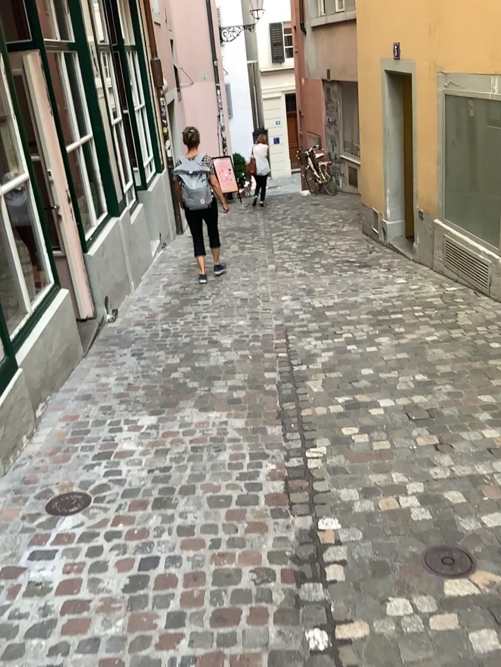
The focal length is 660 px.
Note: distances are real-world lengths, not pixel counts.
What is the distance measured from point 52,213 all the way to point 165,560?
2.93 metres

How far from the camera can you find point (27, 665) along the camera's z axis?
1.96 metres

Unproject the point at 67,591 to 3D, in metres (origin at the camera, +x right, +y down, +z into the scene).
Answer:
(-0.63, 0.89, 2.27)

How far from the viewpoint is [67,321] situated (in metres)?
4.57

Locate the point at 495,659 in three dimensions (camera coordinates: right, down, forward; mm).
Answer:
(692, 923, 1857)

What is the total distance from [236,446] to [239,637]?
132 centimetres

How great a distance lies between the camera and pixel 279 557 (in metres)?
2.40

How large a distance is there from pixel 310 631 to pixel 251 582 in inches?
12.1

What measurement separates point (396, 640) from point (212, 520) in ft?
3.02

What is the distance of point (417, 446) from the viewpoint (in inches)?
123

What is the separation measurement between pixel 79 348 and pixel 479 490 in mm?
3145

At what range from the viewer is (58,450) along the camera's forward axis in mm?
3332

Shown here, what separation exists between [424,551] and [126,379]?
245 centimetres

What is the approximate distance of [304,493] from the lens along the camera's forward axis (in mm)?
2823

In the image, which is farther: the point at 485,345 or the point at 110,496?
the point at 485,345

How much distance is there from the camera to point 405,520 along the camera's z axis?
2558mm

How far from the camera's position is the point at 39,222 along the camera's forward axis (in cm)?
437

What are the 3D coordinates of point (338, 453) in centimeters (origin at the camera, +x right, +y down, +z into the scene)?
(42, 58, 315)

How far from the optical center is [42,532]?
2.61 metres
